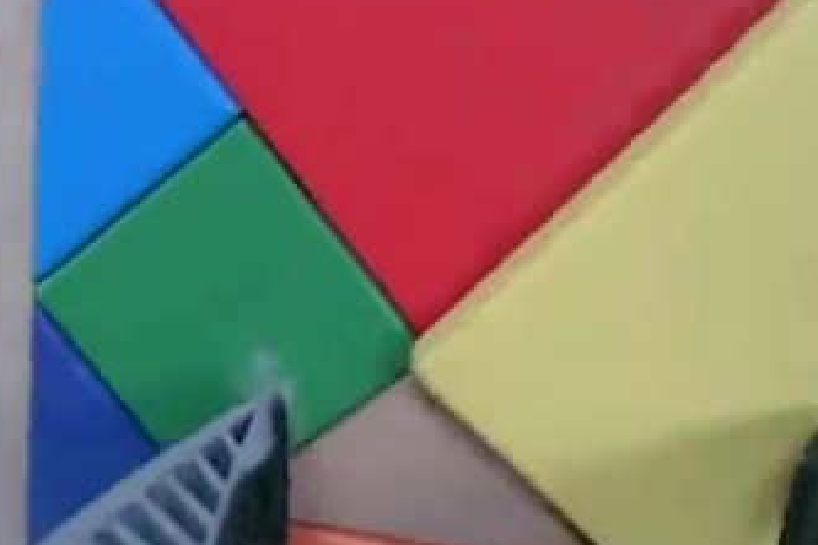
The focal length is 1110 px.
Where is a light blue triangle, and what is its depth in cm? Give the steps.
Pixel: (114, 99)
Endpoints: (42, 76), (214, 76)
Apparent span = 214 - 42 = 172 px
Physical span ≈ 2.1 cm
Depth = focal length × physical span / apparent span = 1110 × 2.1 / 172 = 13.6 cm
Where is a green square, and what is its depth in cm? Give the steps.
Pixel: (224, 293)
Endpoints: (137, 205), (323, 430)
Apparent span = √((323 - 137)² + (430 - 205)²) = 292 px
Physical span ≈ 3.5 cm
Depth = focal length × physical span / apparent span = 1110 × 3.5 / 292 = 13.3 cm
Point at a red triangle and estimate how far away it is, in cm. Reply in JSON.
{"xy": [428, 45], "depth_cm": 12.4}
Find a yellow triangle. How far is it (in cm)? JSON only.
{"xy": [686, 340], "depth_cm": 12.4}
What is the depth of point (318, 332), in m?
0.133
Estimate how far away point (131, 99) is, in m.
0.130
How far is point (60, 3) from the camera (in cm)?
12.9
